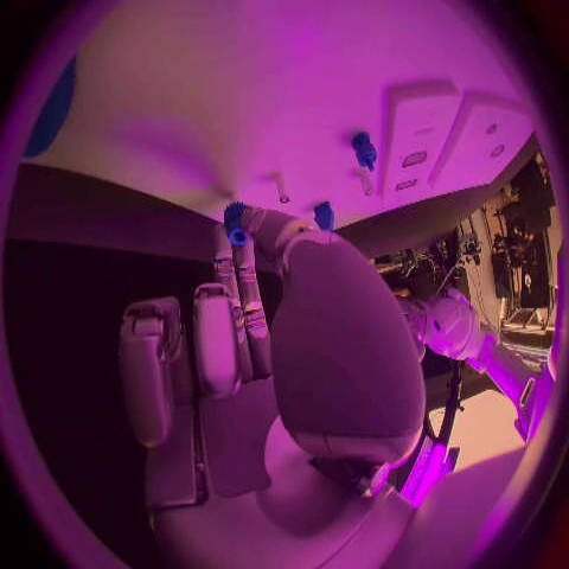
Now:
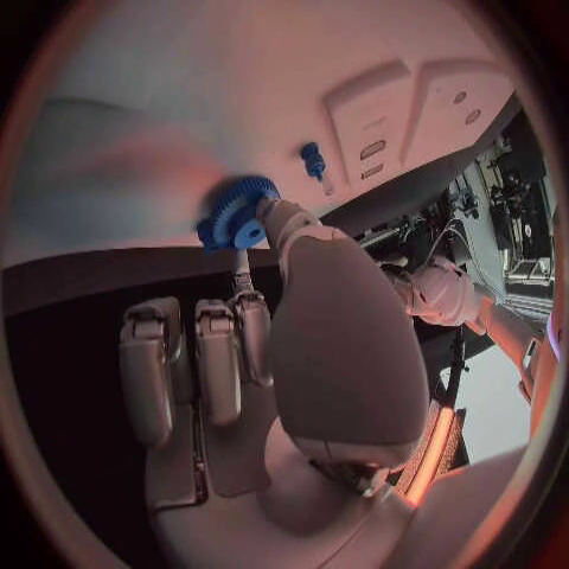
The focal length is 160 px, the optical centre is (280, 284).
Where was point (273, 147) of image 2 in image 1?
[332, 122]
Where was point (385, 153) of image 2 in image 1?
[422, 168]
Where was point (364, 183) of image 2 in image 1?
[395, 196]
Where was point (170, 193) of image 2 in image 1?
[213, 131]
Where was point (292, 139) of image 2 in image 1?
[351, 120]
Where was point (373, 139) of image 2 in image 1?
[418, 148]
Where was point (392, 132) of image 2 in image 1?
[434, 147]
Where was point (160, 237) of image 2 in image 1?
[182, 192]
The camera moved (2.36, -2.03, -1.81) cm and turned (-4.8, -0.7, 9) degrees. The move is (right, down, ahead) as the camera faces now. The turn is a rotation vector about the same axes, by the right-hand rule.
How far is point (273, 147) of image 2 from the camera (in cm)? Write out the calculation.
Match in image 1: (332, 122)
Lens distortion: too large to triangulate
Estimated depth: about 8.6 cm
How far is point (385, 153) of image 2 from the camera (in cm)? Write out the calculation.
Match in image 1: (422, 168)
Lens distortion: too large to triangulate
Estimated depth: about 10.7 cm
